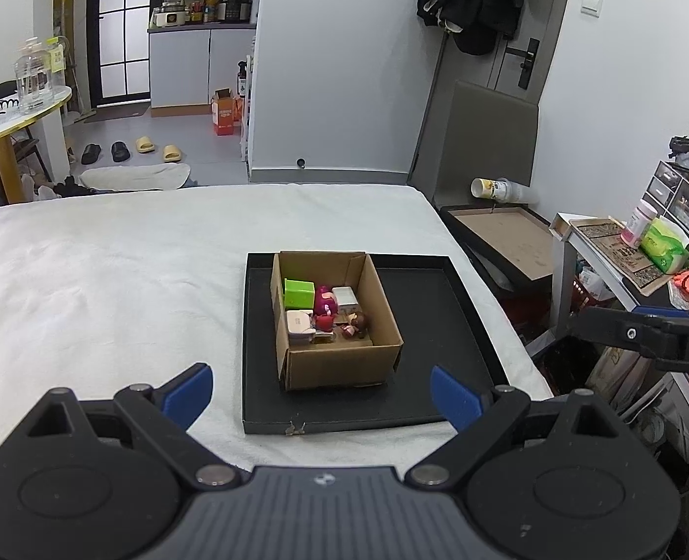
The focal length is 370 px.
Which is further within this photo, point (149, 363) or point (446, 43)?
point (446, 43)

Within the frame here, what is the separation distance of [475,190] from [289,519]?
42.81 inches

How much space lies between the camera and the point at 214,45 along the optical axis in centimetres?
204.5

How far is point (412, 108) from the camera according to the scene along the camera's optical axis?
5.484ft

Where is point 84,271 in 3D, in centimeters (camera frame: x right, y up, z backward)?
(-47.7, 1.7, -56.0)

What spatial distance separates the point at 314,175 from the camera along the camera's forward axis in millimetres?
1779

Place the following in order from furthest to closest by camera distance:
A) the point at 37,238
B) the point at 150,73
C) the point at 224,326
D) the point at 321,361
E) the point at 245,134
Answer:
the point at 150,73 → the point at 245,134 → the point at 37,238 → the point at 224,326 → the point at 321,361

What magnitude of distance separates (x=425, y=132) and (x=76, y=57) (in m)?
2.762

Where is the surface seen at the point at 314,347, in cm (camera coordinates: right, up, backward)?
(-4.1, -9.4, -50.8)

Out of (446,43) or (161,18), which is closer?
(446,43)

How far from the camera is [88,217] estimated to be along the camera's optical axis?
67.3cm

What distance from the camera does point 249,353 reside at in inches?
19.63

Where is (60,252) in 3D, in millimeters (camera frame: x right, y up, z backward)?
(-570, 56, -582)

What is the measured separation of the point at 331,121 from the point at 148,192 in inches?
43.62

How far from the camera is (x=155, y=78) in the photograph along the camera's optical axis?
2079 millimetres

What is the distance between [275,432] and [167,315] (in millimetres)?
254

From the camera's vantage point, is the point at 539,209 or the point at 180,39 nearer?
the point at 539,209

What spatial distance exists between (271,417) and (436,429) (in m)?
0.217

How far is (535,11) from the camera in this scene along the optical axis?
88.6 centimetres

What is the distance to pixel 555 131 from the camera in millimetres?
964

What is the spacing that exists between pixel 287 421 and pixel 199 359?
0.494 feet

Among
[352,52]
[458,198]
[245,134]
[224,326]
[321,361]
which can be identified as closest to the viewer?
[321,361]

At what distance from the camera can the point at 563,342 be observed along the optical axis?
2.752 ft
